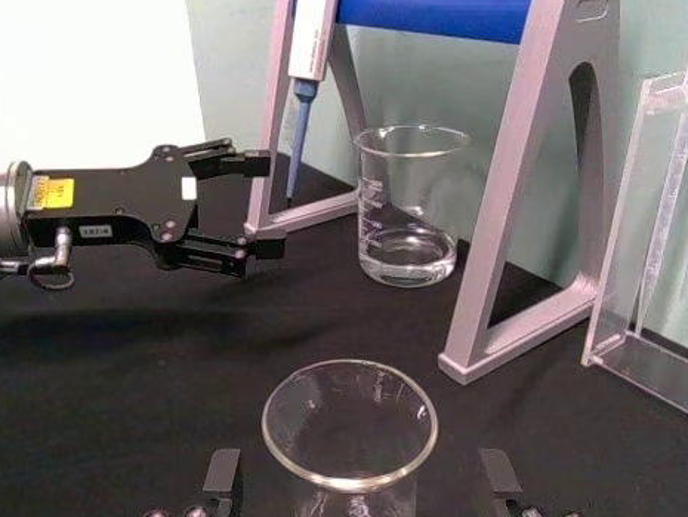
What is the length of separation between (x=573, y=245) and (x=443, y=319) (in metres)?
0.127

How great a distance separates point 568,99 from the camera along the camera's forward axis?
1.397 feet

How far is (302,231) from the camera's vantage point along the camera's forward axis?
0.603 m

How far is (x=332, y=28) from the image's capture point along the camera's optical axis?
46.7 cm

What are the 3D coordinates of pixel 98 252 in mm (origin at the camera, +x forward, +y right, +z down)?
(568, -242, -6)

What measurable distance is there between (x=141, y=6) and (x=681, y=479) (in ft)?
3.080

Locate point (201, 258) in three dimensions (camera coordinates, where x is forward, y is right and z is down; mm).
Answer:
(337, -83, 0)

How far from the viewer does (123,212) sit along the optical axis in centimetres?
33.6

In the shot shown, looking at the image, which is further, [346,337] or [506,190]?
[346,337]

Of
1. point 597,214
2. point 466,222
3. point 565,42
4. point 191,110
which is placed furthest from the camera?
point 191,110

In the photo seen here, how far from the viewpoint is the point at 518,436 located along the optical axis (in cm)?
33.8

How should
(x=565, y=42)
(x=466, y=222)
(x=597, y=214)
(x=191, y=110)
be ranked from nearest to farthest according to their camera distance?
(x=565, y=42) < (x=597, y=214) < (x=466, y=222) < (x=191, y=110)

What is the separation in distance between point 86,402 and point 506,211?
29.0 centimetres

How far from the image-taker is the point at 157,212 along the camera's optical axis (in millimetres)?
338

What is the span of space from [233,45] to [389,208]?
52.3 cm

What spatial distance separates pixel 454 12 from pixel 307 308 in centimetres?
23.9

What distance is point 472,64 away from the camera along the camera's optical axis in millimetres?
517

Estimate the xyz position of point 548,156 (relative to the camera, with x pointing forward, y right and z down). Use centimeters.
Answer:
(47.2, 16.3, -8.2)

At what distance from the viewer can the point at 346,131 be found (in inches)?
27.60

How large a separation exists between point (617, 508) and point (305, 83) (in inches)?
14.35

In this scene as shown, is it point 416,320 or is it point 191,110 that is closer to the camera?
point 416,320

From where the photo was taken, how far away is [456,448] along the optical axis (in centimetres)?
33.1

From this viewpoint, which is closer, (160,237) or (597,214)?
(160,237)
